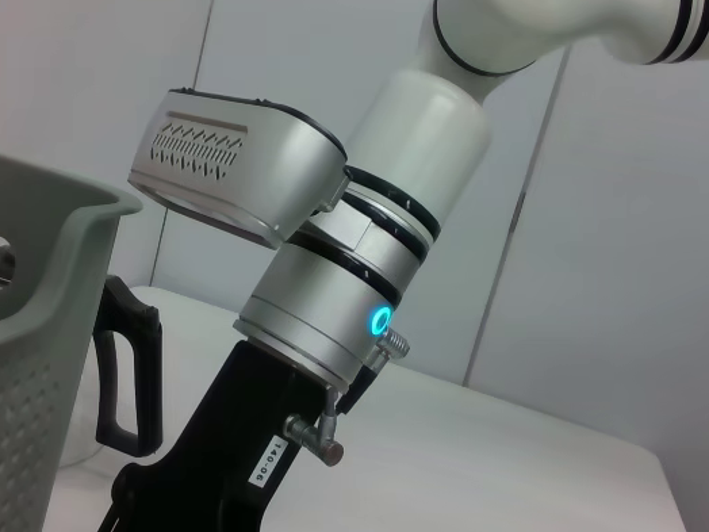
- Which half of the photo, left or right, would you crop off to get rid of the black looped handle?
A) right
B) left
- B
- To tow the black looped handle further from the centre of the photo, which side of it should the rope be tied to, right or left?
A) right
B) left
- B
